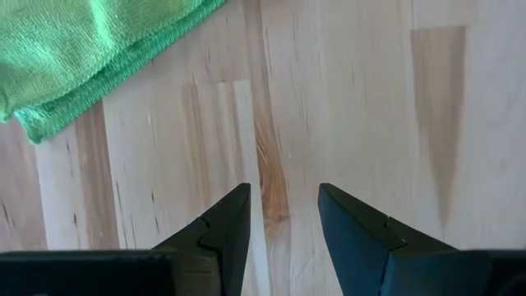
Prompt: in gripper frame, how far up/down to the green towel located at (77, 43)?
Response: Go 61 millimetres up.

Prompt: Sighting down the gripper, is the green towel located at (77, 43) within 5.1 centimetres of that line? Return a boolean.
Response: false

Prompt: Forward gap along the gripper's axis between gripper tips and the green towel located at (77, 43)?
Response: The green towel located at (77, 43): 54 millimetres.

